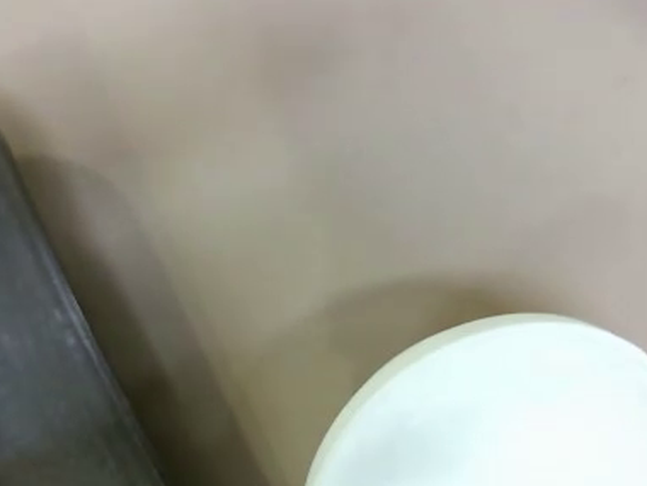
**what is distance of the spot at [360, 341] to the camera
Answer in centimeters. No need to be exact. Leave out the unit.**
18

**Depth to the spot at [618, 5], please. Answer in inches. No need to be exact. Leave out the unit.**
7

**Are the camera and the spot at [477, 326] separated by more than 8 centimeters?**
yep

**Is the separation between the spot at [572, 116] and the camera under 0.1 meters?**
nope

